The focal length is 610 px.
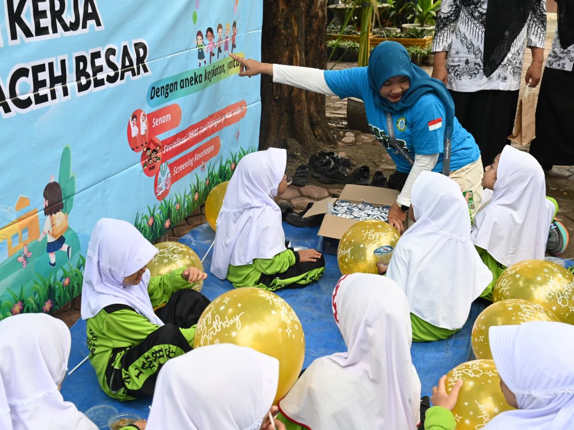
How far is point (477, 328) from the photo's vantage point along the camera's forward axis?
303cm

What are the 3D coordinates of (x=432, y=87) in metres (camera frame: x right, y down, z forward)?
(1.01, -0.88, 4.25)

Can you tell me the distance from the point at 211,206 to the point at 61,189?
136 cm

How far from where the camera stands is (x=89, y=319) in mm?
2917

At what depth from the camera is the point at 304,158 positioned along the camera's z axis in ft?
22.4

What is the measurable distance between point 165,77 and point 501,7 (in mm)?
2852

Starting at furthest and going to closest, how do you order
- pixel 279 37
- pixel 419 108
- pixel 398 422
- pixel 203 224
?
pixel 279 37
pixel 203 224
pixel 419 108
pixel 398 422

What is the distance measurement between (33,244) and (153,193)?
3.82 ft

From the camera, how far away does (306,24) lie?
22.0ft

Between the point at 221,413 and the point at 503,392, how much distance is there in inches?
40.8

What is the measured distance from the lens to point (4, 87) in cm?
291

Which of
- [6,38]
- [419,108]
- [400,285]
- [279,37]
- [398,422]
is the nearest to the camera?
[398,422]

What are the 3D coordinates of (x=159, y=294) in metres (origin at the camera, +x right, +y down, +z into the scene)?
(-0.71, 0.45, 3.41)

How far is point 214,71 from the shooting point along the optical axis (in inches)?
190

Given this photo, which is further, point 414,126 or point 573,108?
point 573,108

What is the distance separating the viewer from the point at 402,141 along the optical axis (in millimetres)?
4444

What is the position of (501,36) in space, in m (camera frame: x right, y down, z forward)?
(1.80, -1.50, 5.19)

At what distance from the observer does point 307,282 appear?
4.08 meters

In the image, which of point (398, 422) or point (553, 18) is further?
point (553, 18)

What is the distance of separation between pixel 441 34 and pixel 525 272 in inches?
104

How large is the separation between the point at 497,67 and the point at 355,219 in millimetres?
1978

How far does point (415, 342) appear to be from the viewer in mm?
3536

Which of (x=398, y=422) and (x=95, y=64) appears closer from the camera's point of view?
(x=398, y=422)
